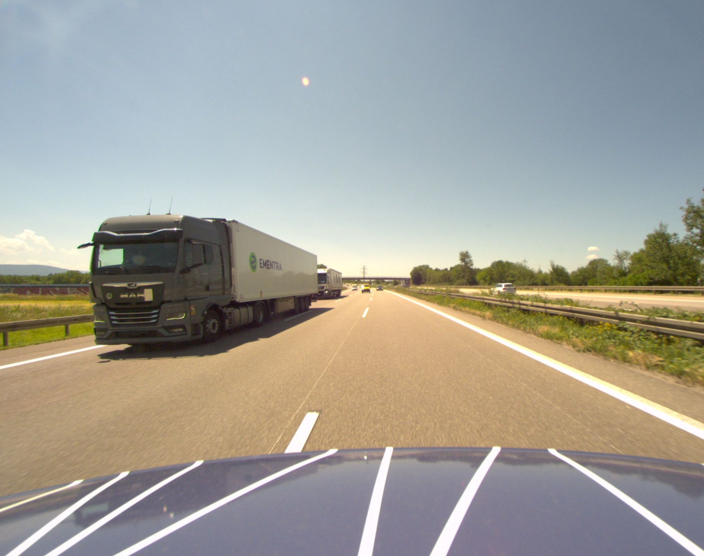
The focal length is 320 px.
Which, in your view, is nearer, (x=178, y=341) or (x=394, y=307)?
(x=178, y=341)

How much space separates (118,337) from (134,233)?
2.77 metres

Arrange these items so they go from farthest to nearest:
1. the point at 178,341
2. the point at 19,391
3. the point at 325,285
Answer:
the point at 325,285 > the point at 178,341 > the point at 19,391

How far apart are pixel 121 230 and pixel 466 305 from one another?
51.1ft

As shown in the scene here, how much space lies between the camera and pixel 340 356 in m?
7.61

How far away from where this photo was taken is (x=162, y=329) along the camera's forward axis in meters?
8.85

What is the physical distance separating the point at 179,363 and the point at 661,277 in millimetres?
39758

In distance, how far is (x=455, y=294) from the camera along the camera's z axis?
74.2ft

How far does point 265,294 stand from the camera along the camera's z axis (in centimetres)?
1403

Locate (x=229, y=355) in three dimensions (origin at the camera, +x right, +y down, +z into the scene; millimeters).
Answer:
(-3093, 2023, 8568)

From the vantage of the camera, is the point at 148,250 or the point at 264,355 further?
the point at 148,250

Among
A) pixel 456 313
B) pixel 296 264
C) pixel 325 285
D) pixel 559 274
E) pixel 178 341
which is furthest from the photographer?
pixel 559 274

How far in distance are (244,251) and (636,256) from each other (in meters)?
46.1

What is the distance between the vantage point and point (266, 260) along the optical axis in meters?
14.4

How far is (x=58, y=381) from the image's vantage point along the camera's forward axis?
23.2 feet

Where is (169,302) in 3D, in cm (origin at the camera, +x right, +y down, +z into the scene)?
(-464, 65, 882)

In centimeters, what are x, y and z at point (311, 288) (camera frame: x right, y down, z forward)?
(-265, 74, 2244)

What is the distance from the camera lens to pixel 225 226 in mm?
11457

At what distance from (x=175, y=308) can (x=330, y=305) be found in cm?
1866

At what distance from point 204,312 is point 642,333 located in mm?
10842

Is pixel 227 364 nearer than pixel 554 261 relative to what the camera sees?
Yes

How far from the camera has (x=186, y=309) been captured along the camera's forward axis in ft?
29.4

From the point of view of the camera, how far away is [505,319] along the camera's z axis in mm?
11987
